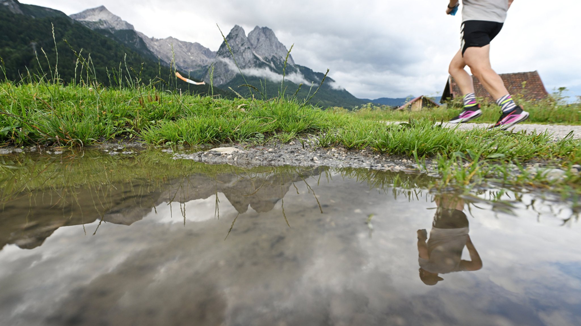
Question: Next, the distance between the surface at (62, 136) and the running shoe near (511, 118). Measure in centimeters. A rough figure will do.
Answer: 287 cm

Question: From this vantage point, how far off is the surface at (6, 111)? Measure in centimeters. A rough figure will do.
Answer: 189 cm

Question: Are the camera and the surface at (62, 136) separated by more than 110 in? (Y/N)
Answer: N

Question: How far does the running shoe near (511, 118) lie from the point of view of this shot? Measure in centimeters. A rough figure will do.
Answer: 197 cm

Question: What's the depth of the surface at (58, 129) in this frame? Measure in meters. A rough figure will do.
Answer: 1.84 m

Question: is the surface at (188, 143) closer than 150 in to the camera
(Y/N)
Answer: Y

